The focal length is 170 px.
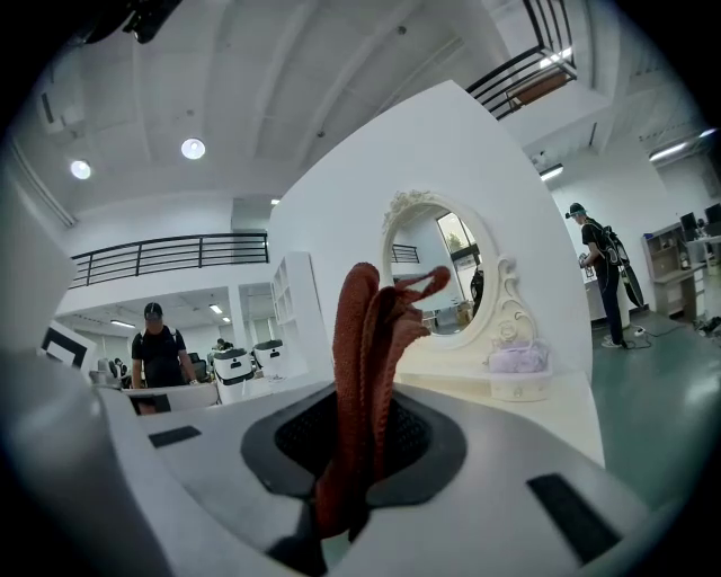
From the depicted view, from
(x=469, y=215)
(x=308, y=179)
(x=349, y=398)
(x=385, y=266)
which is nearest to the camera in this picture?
(x=349, y=398)

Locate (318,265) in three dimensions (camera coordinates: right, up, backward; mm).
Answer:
(-376, 257, -1500)

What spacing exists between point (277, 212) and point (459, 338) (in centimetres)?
325.4

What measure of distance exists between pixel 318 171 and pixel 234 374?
9.019 feet

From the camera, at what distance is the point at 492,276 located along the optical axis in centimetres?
46.1

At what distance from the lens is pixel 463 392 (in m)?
0.49

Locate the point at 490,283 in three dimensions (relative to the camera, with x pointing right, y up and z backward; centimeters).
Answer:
(42.0, 3.4, -46.9)

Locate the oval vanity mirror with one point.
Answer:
[460, 305]

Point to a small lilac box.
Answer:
(518, 361)

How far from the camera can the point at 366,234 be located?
942 mm

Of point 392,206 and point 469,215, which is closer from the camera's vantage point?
point 469,215

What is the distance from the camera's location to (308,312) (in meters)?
1.50

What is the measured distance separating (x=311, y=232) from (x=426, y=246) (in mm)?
1208

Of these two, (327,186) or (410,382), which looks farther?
(327,186)

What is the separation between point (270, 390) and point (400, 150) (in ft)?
5.97

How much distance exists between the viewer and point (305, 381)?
1.33 m

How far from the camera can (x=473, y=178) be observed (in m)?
0.47

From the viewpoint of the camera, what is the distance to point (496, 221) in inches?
17.48

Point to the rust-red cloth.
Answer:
[367, 338]

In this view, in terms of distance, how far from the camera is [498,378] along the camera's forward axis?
37.0 cm
